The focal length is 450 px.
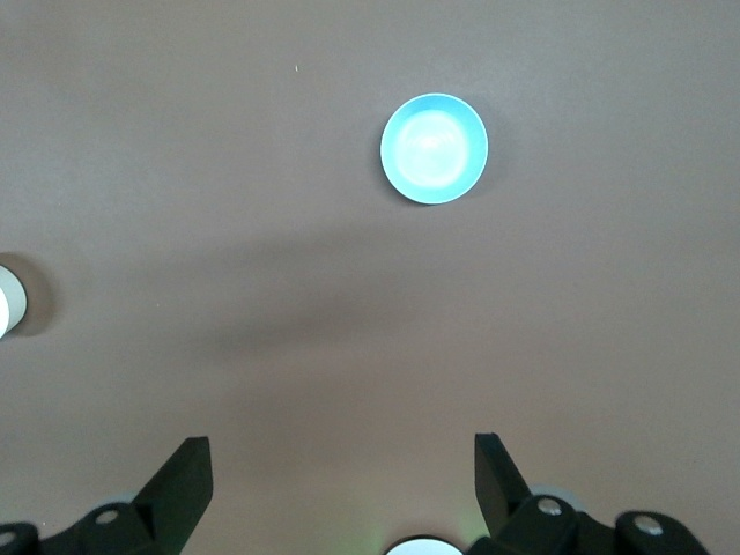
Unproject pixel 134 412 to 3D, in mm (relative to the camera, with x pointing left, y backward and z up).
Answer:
(347, -646, -193)

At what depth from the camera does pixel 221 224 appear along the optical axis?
571mm

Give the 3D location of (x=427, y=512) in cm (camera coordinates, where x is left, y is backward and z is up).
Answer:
(-8.1, -66.6, -35.0)

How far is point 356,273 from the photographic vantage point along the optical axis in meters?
0.58

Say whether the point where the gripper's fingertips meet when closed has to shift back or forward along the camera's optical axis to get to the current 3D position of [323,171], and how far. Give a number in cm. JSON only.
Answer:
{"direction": "forward", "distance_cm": 38.5}

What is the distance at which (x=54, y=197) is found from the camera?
0.57 m

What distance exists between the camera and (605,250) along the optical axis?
1.827 feet

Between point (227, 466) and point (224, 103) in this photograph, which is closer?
point (224, 103)

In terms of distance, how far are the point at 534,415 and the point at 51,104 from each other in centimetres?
74.2

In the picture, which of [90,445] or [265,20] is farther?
[90,445]

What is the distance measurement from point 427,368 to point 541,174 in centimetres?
28.8

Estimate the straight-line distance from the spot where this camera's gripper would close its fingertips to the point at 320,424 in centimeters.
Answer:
50.0

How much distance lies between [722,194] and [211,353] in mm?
681

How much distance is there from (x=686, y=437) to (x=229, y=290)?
2.162 ft

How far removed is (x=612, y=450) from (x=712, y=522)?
0.638 ft

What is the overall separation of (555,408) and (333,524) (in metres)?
0.37

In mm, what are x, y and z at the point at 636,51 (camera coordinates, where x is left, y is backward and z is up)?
(-297, -499, 257)

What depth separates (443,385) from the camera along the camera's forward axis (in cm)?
61.3

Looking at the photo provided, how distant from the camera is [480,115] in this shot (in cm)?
52.4

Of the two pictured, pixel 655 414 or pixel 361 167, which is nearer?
pixel 361 167

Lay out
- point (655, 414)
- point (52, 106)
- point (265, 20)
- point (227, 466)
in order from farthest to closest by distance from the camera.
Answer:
point (227, 466)
point (655, 414)
point (52, 106)
point (265, 20)

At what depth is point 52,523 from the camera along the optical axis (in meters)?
0.70

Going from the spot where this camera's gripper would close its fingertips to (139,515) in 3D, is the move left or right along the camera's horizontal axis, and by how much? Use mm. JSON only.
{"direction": "left", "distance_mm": 47}

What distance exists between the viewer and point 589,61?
504mm

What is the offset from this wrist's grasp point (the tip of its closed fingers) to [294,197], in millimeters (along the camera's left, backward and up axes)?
(87, -394, 162)

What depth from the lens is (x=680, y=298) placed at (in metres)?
0.57

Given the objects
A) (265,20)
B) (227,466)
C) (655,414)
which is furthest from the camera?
(227,466)
